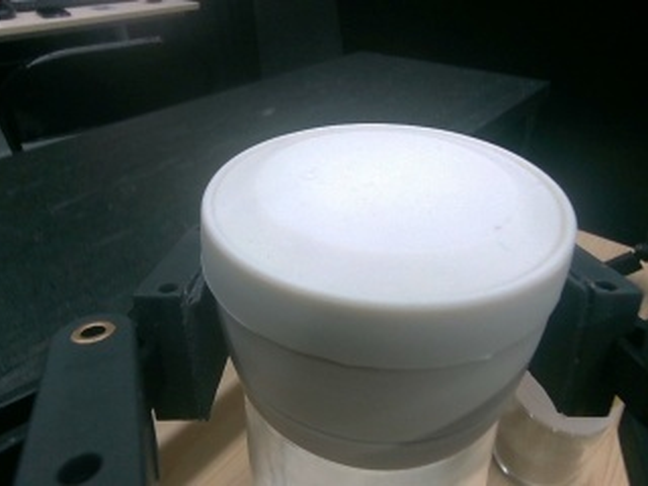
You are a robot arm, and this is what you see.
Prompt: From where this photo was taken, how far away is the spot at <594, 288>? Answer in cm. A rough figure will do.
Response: 7 cm

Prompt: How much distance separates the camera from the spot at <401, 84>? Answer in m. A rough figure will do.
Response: 0.32 m

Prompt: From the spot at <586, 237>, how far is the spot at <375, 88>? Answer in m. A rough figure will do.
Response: 0.36 m

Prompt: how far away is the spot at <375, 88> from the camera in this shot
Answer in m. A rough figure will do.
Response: 0.31 m

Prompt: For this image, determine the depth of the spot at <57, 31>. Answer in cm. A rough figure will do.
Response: 127 cm

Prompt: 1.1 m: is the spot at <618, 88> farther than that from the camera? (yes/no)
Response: no

